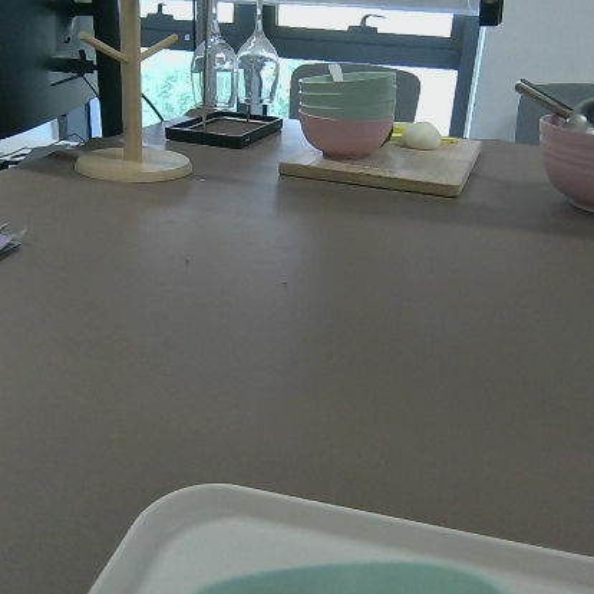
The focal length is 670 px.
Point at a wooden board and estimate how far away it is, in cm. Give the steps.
Pixel: (438, 171)
Opposite edges: (280, 167), (471, 167)
Apparent size = 471 - 280 = 191 px
Real size ≈ 25.9 cm
Depth = focal length · real size / apparent size = 670 · 25.9 / 191 = 90.9 cm
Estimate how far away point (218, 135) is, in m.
0.998
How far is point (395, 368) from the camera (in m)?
0.421
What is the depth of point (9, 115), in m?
0.851
